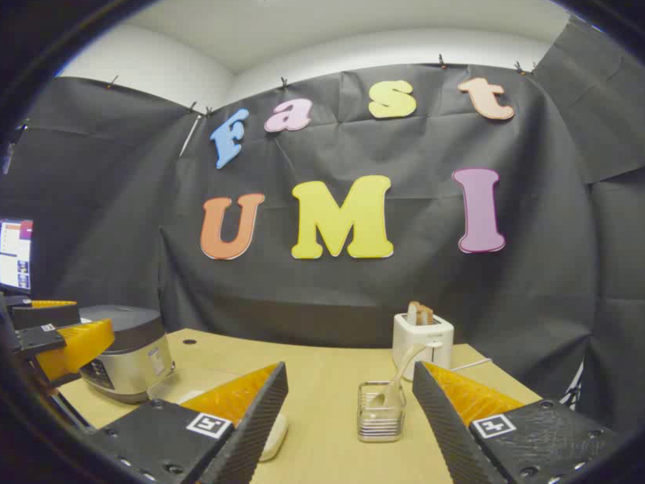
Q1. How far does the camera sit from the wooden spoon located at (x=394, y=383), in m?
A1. approx. 0.338 m

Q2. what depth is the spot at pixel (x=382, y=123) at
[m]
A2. approx. 0.908 m

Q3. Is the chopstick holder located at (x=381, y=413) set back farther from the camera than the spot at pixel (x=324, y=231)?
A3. no

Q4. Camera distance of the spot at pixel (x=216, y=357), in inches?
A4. approx. 27.7 in

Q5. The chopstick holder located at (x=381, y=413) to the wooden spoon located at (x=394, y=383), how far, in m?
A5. approx. 0.065 m

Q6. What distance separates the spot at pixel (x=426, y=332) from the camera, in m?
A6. approx. 0.521 m

